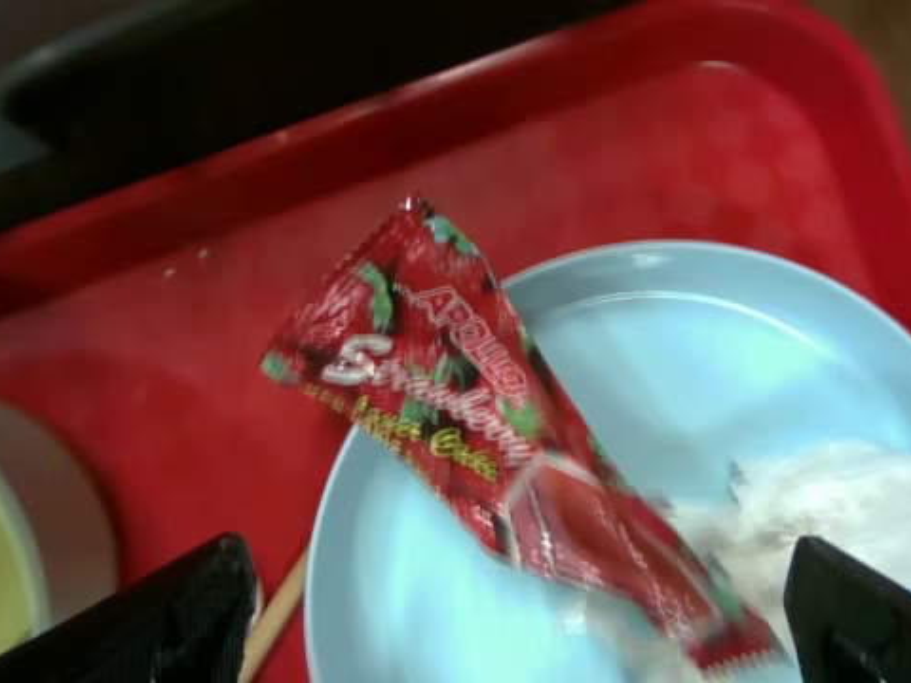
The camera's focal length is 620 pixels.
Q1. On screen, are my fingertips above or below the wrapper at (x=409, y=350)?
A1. The fingertips appear below the wrapper at (x=409, y=350) in the picture.

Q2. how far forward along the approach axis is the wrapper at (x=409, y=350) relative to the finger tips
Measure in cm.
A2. 6 cm or so.

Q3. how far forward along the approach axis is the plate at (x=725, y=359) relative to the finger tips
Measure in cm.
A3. 8 cm or so.

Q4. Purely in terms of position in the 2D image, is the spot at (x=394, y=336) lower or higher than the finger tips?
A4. The spot at (x=394, y=336) is higher in the 2D image.

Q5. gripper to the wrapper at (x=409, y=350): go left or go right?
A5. Going by the photo, left.

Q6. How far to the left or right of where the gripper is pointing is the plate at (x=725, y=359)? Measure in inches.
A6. Roughly 2 in right for the plate at (x=725, y=359).

